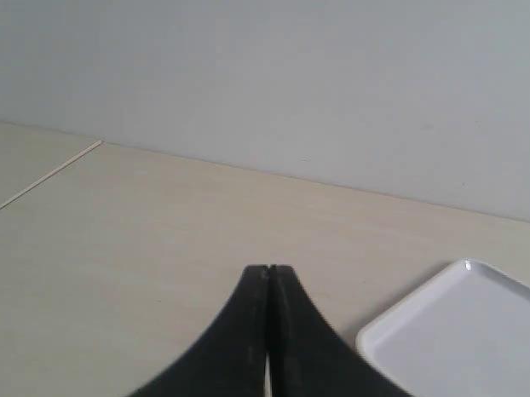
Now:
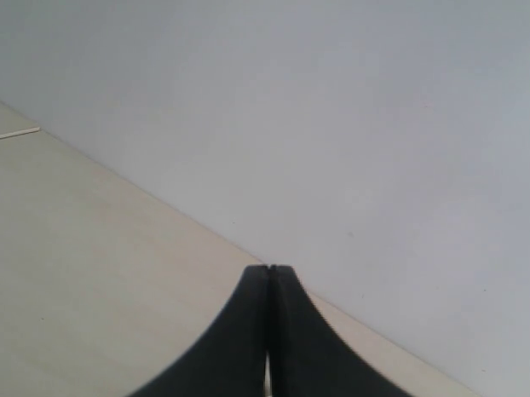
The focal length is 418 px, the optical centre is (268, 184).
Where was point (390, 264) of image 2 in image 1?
[481, 143]
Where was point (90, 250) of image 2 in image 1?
[180, 230]
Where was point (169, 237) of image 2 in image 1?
[247, 195]
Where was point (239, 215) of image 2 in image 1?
[305, 152]
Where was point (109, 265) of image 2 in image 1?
[200, 238]
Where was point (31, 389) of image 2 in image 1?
[167, 362]
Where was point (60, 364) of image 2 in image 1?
[185, 334]
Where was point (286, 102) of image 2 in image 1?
[308, 18]
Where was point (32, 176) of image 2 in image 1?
[109, 184]
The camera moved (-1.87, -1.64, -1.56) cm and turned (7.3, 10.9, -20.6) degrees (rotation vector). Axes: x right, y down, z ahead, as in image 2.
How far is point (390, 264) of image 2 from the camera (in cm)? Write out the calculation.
Match in image 1: (481, 143)
Lens distortion: small
Without the rotation = (481, 143) rotated by (-7.3, -10.9, 20.6) degrees = (383, 255)
Parallax in y = 255 - 264 = -9 px, too small to triangulate
Depth ≈ 65.6 cm
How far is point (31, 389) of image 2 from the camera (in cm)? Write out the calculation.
Match in image 1: (167, 362)
Lens distortion: small
Without the rotation = (167, 362) rotated by (-7.3, -10.9, 20.6) degrees = (-8, 376)
Parallax in x = -8 - 31 = -39 px
Pixels from centre = -8 - 268 = -276 px
Depth = (focal length · move right - pixels from centre · move ahead) / parallax = (418 · (-1.87) - (-276) · (-1.56)) / (-39) = (-781.66 - 430.56) / (-39) = -1212.22 / (-39) = 31.1 cm
